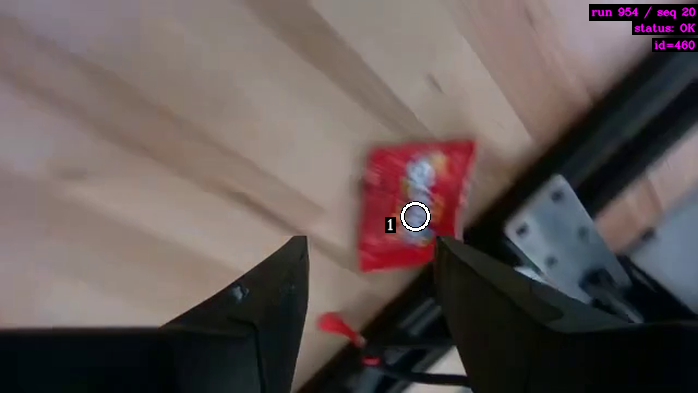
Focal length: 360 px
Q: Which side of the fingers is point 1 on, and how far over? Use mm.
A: 31 to the right
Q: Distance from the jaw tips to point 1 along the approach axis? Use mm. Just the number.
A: 102
